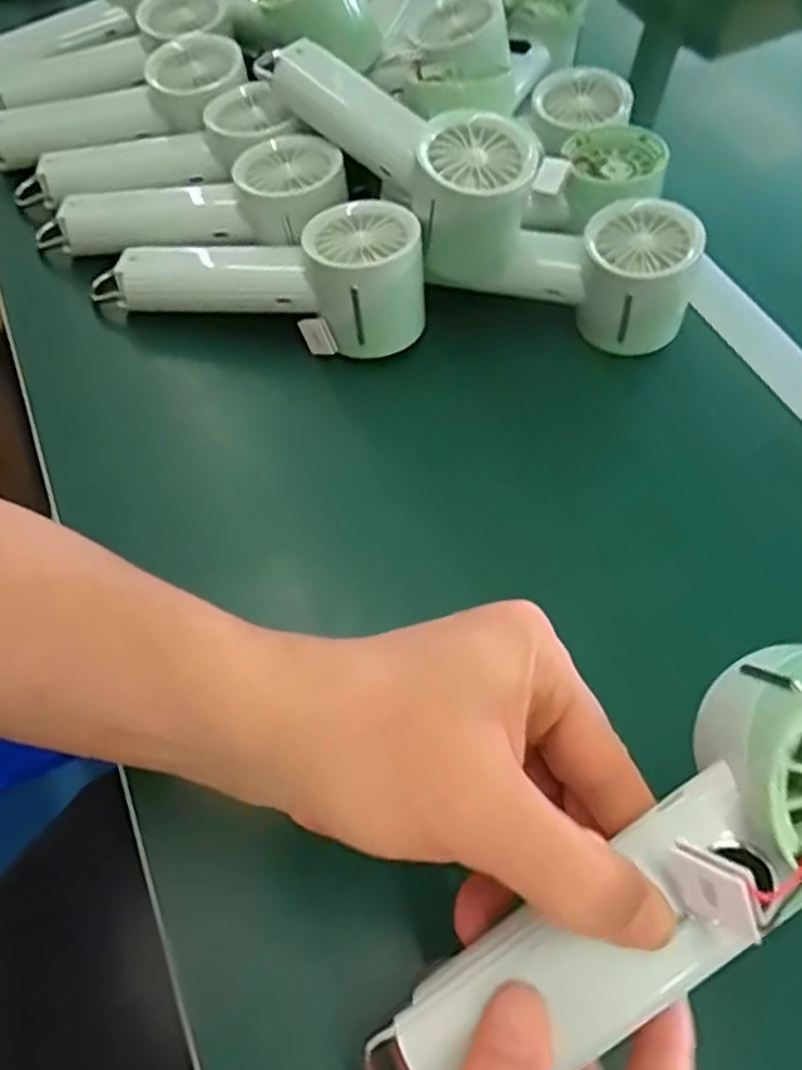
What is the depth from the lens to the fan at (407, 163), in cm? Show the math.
Edges: (253, 69), (533, 180)
True span across the line of sight ≈ 17.2 cm
Span in pixels = √((533 − 253)² + (180 − 69)²) = 301 px
Focal length ≈ 750 px
Depth = focal length × true span ÷ span in pixels = 750 × 17.2 ÷ 301 = 42.9 cm
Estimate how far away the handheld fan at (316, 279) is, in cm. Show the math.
Edges: (94, 281), (424, 279)
True span across the line of sight ≈ 18.3 cm
Span in pixels = √((424 − 94)² + (281 − 279)²) = 330 px
Depth = focal length × true span ÷ span in pixels = 750 × 18.3 ÷ 330 = 41.6 cm
